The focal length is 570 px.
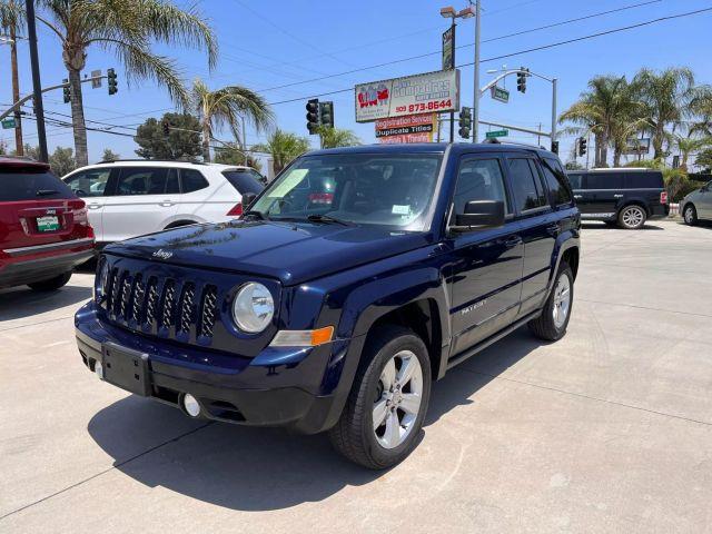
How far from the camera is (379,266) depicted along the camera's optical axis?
9.95ft

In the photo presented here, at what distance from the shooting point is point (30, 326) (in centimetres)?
607

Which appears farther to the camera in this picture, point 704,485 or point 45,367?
point 45,367

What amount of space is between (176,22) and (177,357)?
46.1 feet

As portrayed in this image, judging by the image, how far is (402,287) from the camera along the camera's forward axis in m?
3.07

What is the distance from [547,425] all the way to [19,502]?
3.06 m

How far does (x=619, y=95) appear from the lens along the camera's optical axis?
3409 cm

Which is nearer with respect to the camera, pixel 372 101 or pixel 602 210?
pixel 602 210

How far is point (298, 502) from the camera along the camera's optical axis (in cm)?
287

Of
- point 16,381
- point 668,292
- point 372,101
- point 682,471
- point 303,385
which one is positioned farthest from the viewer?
point 372,101

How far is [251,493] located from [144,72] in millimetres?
14368

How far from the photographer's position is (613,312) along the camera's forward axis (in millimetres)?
6902

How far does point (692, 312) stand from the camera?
6.89m

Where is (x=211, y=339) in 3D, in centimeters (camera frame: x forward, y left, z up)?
(271, 68, -35)

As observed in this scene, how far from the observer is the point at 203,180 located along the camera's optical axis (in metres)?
8.73

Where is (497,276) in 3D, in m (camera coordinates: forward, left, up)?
(4.13, -1.02, -0.07)

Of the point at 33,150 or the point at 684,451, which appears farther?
the point at 33,150

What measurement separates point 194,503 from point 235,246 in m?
1.32

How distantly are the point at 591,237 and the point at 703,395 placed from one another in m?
12.3

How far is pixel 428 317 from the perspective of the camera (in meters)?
3.40

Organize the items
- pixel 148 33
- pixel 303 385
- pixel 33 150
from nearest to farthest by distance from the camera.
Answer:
pixel 303 385
pixel 148 33
pixel 33 150

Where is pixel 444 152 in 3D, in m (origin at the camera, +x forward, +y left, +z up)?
(3.87, -0.60, 0.77)

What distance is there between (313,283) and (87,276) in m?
7.65
